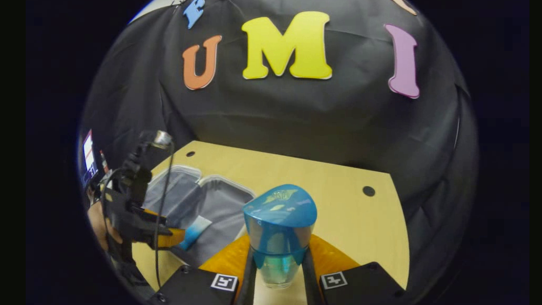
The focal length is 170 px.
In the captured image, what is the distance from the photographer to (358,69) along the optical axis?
48.3cm

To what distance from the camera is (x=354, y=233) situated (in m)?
0.376

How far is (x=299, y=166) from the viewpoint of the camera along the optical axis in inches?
26.57

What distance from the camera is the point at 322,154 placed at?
2.350 ft

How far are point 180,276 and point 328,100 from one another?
2.154 feet

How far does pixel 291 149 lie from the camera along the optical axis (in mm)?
753

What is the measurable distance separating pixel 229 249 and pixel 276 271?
0.043 meters

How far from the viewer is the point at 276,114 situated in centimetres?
68.6

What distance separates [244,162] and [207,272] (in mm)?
640

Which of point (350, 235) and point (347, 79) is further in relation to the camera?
point (347, 79)

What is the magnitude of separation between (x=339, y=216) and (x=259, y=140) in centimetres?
49.6

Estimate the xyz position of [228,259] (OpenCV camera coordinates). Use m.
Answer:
(-0.029, 0.078, 0.089)

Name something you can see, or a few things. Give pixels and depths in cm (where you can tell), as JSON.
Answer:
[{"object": "blue-capped bottle", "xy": [279, 232], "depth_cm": 8.5}, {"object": "thin black cable", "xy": [156, 236]}, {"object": "table", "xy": [361, 229], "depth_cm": 38.5}]

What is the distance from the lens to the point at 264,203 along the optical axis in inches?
3.75

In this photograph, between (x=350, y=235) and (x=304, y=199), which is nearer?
(x=304, y=199)

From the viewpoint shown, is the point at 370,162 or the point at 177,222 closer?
the point at 177,222

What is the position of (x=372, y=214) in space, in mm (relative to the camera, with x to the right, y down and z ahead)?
(314, 207, 431)

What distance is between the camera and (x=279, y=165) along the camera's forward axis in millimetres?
681
